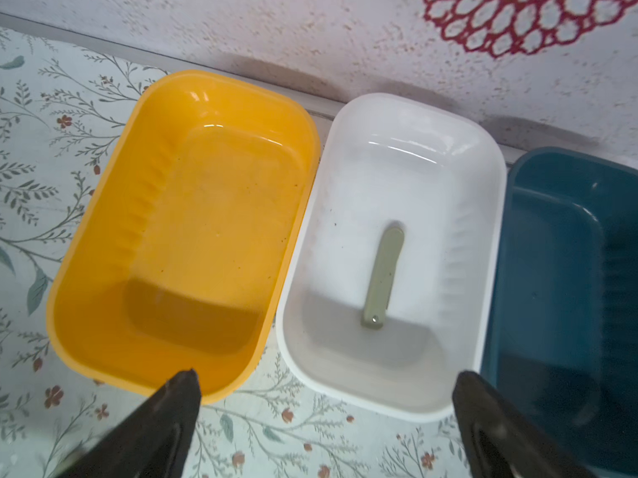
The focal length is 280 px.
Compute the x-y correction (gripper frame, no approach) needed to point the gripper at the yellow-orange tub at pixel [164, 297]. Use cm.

Left: 16.2 centimeters; down: 9.2 centimeters

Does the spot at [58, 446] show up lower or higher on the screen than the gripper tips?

Lower

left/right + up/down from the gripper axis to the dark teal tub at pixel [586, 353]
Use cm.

Right: 26.6 centimeters; down: 14.9 centimeters

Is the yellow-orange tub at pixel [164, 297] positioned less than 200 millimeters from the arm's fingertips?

No

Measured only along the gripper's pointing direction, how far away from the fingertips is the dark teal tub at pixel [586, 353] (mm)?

Around 145 millimeters

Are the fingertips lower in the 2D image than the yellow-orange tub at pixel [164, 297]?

Yes

